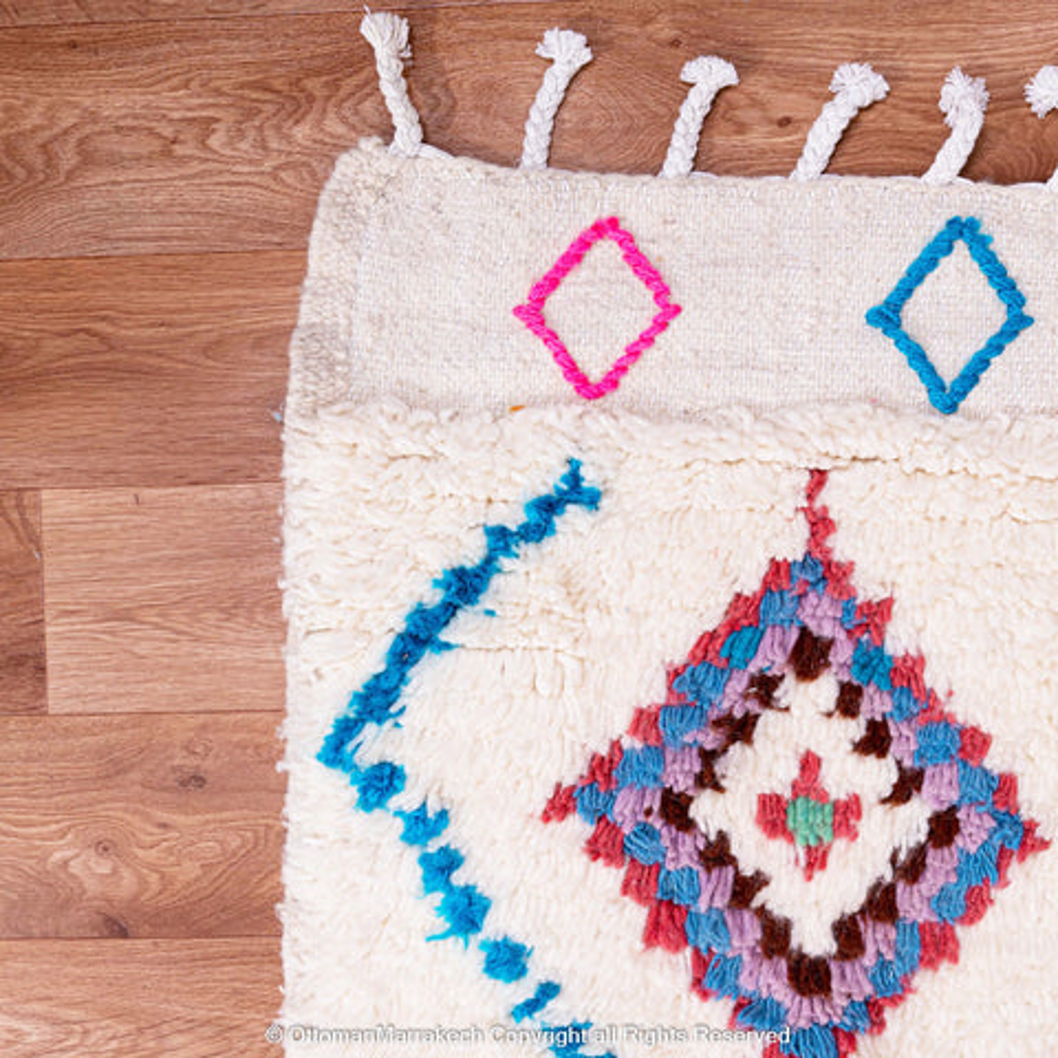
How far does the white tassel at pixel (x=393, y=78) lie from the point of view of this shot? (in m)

approximately 0.756 m

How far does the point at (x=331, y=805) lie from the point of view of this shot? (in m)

approximately 0.741 m

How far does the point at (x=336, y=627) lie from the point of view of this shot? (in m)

approximately 0.740 m

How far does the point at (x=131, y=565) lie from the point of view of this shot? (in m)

approximately 0.786 m

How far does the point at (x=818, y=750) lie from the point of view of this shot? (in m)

approximately 0.744 m

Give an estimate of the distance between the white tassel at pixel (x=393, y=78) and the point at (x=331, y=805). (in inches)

approximately 15.2 in

